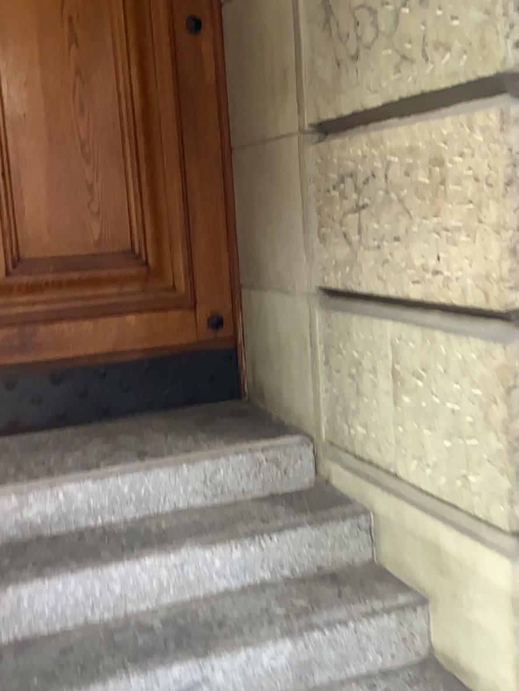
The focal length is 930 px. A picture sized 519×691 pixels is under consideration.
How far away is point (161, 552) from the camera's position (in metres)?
2.65

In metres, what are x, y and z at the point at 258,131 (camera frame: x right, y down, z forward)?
(0.00, -0.73, 3.17)

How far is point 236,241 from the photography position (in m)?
3.58

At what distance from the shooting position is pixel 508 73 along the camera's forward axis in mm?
2055

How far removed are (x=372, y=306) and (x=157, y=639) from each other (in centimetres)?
105

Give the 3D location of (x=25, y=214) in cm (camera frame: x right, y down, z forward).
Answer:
(-82, -46, 328)

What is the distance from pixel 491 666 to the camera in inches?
88.5

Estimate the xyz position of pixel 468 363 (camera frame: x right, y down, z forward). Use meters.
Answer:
(0.50, 0.04, 2.20)

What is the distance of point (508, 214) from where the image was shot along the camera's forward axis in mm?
2053

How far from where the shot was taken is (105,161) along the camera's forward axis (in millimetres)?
3350

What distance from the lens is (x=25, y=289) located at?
3.31m

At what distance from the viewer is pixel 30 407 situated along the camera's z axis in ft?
10.9

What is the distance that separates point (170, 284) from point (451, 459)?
59.1 inches

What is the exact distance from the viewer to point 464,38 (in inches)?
81.4

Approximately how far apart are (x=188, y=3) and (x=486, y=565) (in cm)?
225

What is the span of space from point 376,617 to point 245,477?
26.0 inches

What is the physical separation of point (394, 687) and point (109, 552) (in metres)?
0.87

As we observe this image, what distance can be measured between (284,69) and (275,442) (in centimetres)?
119
